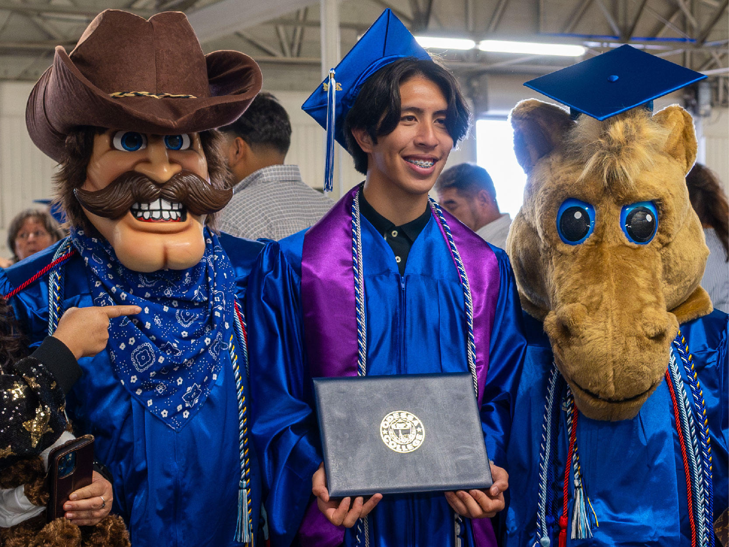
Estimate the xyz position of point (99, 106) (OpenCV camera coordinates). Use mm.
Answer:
(-583, -367, 1664)

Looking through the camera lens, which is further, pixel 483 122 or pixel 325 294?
pixel 483 122

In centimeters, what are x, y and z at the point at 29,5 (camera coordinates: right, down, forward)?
(-384, -307, 867)

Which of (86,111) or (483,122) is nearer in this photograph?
(86,111)

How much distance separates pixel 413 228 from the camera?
1.93m

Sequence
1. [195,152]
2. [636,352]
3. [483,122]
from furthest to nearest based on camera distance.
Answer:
[483,122]
[195,152]
[636,352]

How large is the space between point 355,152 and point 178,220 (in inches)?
21.5

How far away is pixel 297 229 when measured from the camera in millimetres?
2969

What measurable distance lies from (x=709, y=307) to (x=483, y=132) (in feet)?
28.2

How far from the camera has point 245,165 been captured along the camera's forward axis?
3.33 meters

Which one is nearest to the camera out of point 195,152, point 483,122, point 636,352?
point 636,352

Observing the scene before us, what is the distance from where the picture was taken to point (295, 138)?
10.2 m

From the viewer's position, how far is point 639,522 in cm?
171

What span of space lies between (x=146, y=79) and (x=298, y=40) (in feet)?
27.3

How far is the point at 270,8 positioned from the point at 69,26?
5.48m

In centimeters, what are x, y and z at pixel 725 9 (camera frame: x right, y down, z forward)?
(457, -334, 959)

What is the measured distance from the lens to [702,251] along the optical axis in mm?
1752

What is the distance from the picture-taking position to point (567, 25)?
9.45 m

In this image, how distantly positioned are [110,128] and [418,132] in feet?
2.38

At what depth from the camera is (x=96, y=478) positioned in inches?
65.0

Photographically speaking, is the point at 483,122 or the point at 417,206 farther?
the point at 483,122

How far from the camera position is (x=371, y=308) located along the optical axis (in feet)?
5.95

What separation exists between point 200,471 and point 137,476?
0.14m
